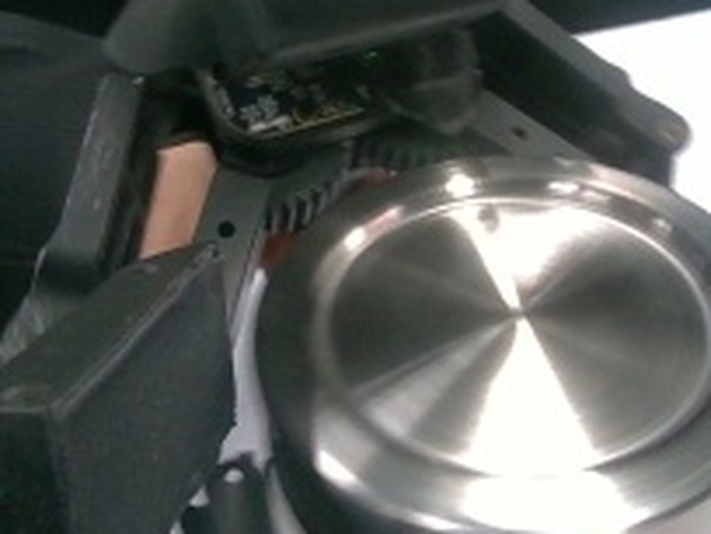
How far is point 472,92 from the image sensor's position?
123 millimetres

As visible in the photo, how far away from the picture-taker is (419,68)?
4.66 inches

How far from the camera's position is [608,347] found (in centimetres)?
9.3

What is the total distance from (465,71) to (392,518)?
2.80 inches

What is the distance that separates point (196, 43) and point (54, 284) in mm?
42

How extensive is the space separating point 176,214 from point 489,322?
5.9 centimetres

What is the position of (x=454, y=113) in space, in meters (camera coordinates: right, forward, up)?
(0.017, 0.123, 0.025)

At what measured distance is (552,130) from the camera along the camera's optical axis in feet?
0.440

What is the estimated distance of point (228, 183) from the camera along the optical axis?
12.6cm

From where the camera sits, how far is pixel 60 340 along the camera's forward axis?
7.3cm

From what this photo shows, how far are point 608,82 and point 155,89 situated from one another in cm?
7.6

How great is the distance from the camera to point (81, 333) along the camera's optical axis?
0.242ft

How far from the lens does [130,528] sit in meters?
0.074

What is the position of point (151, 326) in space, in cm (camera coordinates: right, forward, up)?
(-1.9, 7.5, -0.5)

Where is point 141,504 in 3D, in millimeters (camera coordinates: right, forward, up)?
(-20, 75, -22)

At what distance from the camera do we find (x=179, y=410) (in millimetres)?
82

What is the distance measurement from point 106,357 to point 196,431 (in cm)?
2.0
